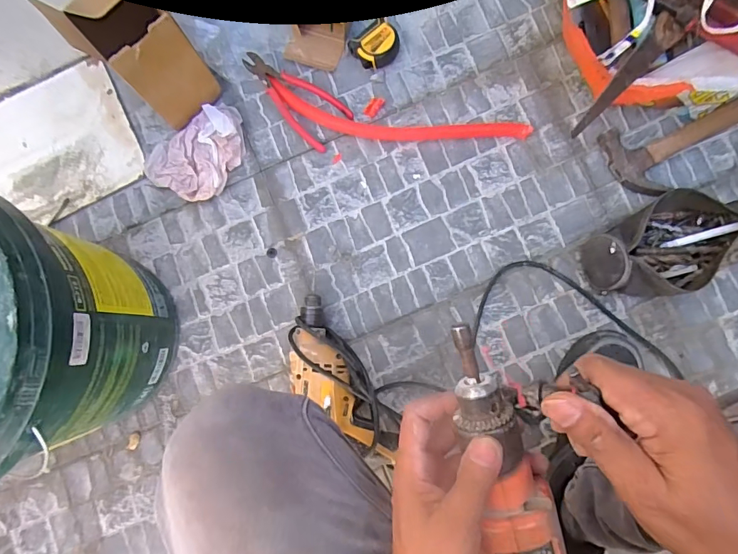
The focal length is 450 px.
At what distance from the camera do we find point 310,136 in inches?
27.73

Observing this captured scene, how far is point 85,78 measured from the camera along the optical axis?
73.9 cm

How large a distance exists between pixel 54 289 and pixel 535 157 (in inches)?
25.00

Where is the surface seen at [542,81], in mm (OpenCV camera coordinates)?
(270, -305, 700)

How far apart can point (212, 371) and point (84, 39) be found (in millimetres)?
461

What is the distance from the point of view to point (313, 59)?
2.363 ft

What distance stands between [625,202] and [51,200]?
0.893m

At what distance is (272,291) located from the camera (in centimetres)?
68.8

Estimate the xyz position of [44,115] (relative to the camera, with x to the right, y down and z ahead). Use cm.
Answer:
(-53.3, -26.5, 73.8)

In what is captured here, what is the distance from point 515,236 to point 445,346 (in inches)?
7.72

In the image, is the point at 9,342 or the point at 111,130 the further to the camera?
the point at 111,130

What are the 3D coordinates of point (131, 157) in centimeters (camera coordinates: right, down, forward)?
(-38.3, -19.2, 72.4)

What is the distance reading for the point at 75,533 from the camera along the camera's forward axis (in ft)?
2.180

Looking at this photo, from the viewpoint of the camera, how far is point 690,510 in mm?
201

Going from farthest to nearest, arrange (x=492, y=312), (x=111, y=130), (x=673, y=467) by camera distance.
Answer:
(x=111, y=130), (x=492, y=312), (x=673, y=467)

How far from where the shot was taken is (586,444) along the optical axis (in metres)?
0.222

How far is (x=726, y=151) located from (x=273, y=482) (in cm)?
77.0

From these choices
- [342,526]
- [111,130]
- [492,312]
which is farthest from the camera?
[111,130]

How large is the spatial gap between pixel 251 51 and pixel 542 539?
0.751m

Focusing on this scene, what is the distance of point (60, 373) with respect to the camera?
0.414m

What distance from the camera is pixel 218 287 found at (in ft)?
2.280

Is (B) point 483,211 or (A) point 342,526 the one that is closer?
(A) point 342,526

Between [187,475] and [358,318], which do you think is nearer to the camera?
[187,475]
